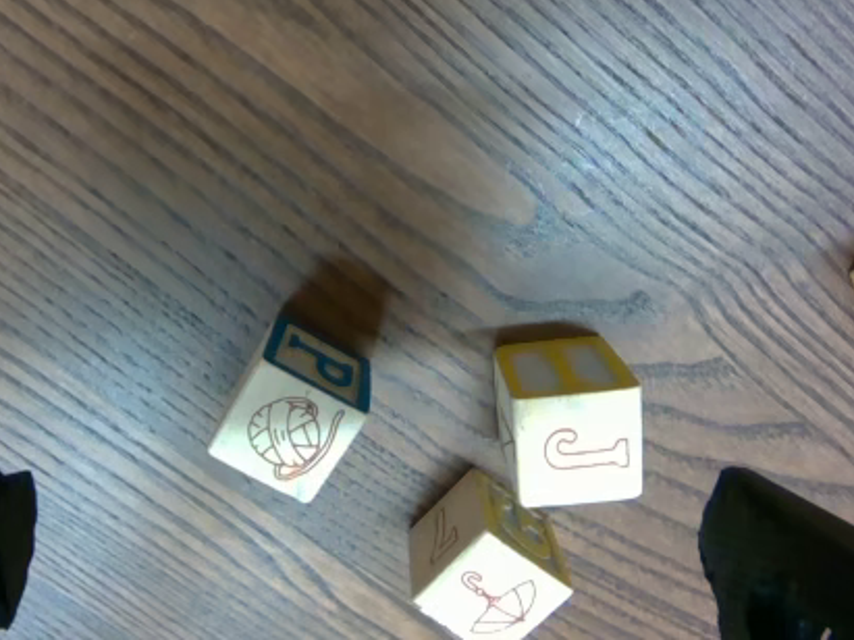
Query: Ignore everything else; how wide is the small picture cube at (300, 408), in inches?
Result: 1.2 inches
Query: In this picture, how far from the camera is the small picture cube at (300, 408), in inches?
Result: 6.4 inches
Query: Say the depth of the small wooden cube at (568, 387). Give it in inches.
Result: 6.3 inches
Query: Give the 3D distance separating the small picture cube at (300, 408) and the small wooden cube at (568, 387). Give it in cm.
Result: 6.4 centimetres
